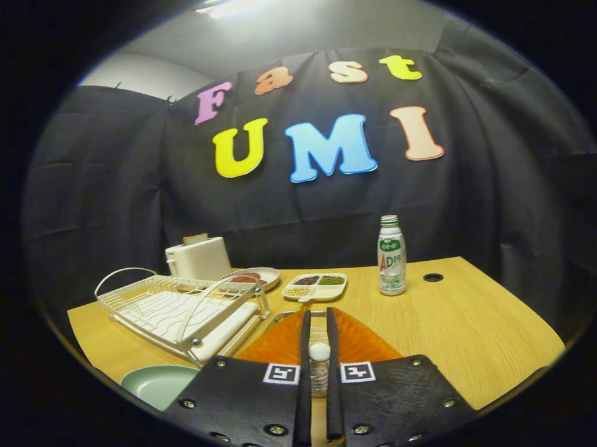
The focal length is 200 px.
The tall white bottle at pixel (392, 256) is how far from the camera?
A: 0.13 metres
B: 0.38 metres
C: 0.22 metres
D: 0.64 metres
B: 0.38 metres
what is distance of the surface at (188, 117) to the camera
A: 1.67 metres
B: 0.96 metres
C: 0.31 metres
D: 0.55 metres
B: 0.96 metres
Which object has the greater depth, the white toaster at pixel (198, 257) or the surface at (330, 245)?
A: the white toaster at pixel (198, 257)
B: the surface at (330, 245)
B: the surface at (330, 245)
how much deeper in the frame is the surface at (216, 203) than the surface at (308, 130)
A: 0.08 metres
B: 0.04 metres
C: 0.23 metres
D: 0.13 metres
D: 0.13 metres
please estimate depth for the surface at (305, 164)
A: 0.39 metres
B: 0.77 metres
B: 0.77 metres
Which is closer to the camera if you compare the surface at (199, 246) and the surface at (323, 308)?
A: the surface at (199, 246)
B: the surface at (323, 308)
B: the surface at (323, 308)
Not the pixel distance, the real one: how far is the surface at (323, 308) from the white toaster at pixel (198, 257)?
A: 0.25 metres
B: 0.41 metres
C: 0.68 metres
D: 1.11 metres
B: 0.41 metres
